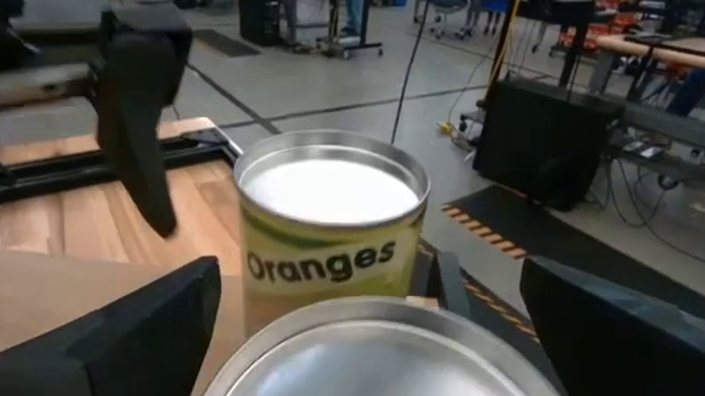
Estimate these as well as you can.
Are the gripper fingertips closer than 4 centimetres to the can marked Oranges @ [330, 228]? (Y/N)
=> Y
